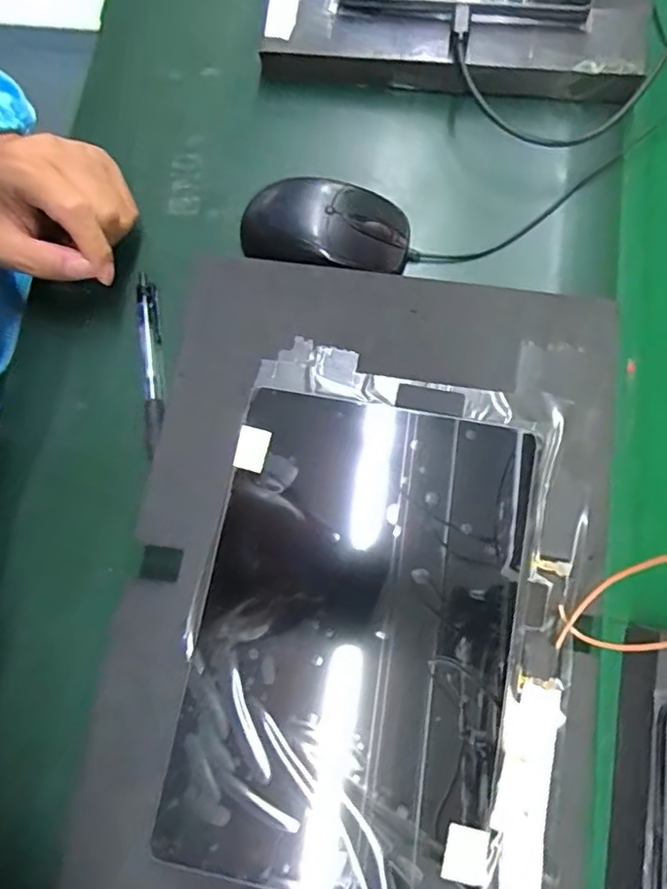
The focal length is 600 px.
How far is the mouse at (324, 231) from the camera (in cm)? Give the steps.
Edge pixels: (242, 213), (410, 233)
Actual span across the view: about 11.0 cm
Apparent span = sqrt((410 - 242)^2 + (233 - 213)^2) = 169 px
Distance = focal length * actual span / apparent span = 600 * 11.0 / 169 = 39.1 cm
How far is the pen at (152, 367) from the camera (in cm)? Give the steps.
Edge pixels: (142, 275), (153, 455)
Actual span across the view: about 11.7 cm
Apparent span = sqrt((153 - 142)^2 + (455 - 275)^2) = 180 px
Distance = focal length * actual span / apparent span = 600 * 11.7 / 180 = 39.0 cm
